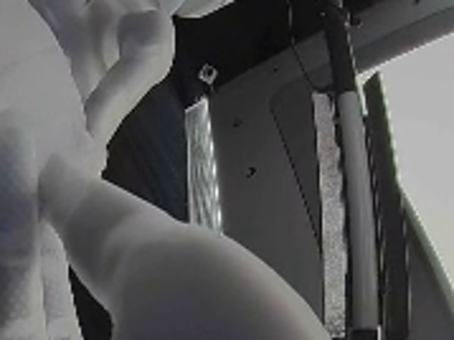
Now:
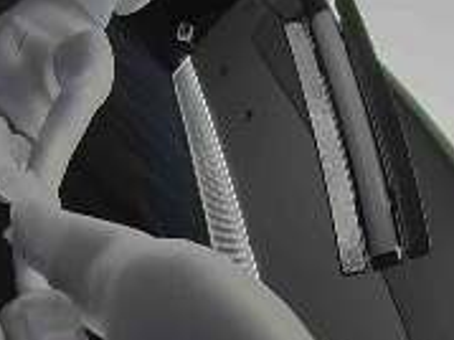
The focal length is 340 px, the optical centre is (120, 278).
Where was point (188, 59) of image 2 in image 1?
[205, 101]
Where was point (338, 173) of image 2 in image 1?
[336, 245]
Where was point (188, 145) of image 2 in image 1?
[187, 184]
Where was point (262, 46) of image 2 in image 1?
[279, 113]
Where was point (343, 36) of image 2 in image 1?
[365, 121]
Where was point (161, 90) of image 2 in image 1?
[173, 120]
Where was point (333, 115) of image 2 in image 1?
[341, 189]
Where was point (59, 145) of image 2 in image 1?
[118, 101]
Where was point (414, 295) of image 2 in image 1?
out of view
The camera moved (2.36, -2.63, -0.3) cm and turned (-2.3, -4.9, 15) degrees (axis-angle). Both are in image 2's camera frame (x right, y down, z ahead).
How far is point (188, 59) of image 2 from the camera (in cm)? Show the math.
In image 1: (205, 101)
Lens distortion: too large to triangulate
Depth ≈ 260.4 cm
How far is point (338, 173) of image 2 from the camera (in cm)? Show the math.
In image 1: (336, 245)
Lens distortion: too large to triangulate
Depth ≈ 43.7 cm
